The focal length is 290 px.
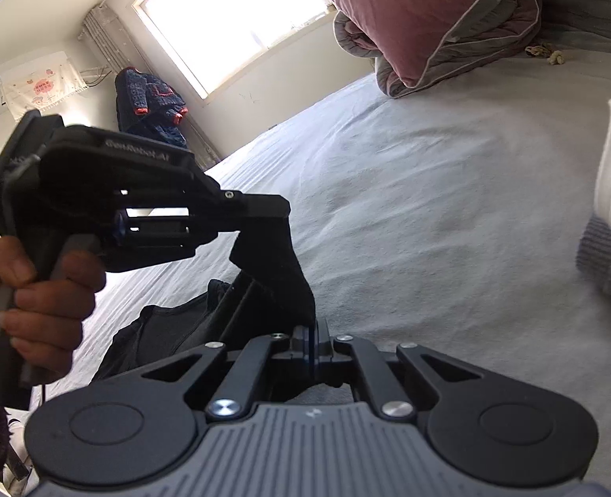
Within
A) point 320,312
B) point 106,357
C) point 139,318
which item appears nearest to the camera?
point 320,312

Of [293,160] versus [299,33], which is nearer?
[293,160]

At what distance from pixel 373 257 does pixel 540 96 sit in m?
0.306

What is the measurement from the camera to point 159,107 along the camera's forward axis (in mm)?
2011

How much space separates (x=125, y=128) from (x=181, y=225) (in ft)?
8.354

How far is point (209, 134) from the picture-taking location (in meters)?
2.477

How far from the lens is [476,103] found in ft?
1.060

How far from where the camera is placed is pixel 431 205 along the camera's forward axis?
0.766 feet

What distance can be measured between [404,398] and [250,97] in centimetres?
255.4

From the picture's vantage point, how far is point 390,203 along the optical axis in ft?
0.913

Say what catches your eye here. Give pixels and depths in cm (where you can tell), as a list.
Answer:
- window (230, 29)
- garment (159, 334): 36.4 cm

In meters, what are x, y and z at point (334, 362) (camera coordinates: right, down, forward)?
(0.009, 0.036, 0.089)

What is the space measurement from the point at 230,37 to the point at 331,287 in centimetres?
258.2

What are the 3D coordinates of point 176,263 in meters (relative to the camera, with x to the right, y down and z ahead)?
(-0.266, 0.031, 0.568)

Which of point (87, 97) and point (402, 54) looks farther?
point (87, 97)

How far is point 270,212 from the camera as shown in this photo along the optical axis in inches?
6.58

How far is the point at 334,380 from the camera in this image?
0.293 ft

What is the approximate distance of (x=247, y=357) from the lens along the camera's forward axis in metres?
0.082
